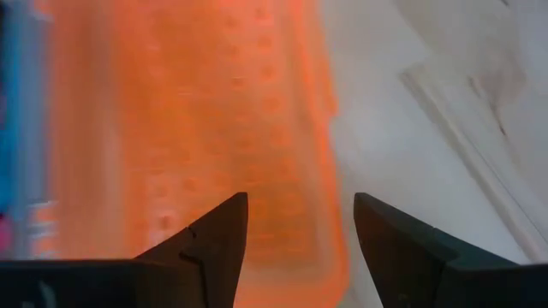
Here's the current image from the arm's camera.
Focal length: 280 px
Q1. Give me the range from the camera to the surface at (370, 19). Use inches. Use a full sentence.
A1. The depth of the surface at (370, 19) is 6.0 in.

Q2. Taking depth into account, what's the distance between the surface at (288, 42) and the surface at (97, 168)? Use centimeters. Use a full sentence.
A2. Between the surface at (288, 42) and the surface at (97, 168), the distance is 13.4 cm.

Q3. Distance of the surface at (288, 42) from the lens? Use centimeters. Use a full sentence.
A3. The surface at (288, 42) is at a depth of 15.7 cm.

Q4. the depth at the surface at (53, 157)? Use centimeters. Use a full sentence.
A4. The estimated depth of the surface at (53, 157) from the camera is 17.0 cm.

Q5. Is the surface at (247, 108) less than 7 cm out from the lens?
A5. No.

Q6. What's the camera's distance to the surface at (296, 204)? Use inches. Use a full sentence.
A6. The surface at (296, 204) has a depth from the camera of 5.7 in.

